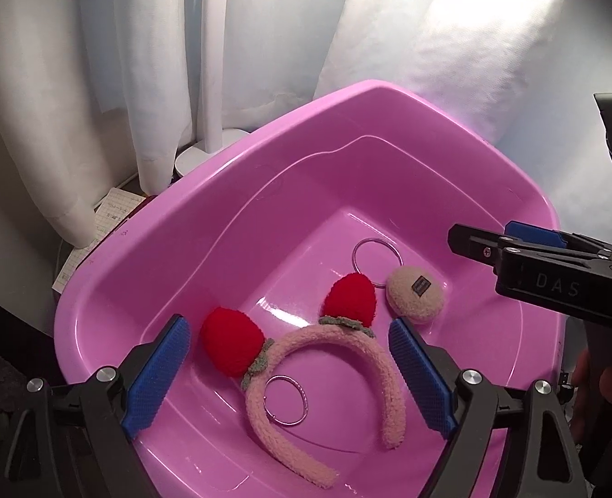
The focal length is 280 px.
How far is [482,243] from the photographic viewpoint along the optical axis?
0.135 m

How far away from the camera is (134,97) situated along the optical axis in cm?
21.8

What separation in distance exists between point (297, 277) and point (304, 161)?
14.6cm

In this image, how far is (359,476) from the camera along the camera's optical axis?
0.200 metres

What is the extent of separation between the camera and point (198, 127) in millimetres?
359

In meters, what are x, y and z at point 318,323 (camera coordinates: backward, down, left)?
(-0.298, 0.081, -0.014)

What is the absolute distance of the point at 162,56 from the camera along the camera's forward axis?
0.660 feet

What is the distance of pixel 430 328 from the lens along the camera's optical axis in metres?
0.316

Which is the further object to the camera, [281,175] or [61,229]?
[61,229]

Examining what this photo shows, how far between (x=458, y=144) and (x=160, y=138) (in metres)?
0.334

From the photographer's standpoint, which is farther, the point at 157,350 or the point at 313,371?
the point at 313,371

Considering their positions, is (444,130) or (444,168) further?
(444,168)

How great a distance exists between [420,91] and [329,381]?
319 millimetres

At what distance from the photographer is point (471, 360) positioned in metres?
0.211

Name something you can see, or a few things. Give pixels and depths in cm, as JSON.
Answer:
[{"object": "pink tub", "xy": [208, 192], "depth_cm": 14.0}]

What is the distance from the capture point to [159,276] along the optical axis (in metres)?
0.138

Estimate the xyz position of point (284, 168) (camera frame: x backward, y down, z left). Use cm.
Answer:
(-20.0, -5.9, 1.5)

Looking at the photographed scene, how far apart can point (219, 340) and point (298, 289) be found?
12.1 centimetres
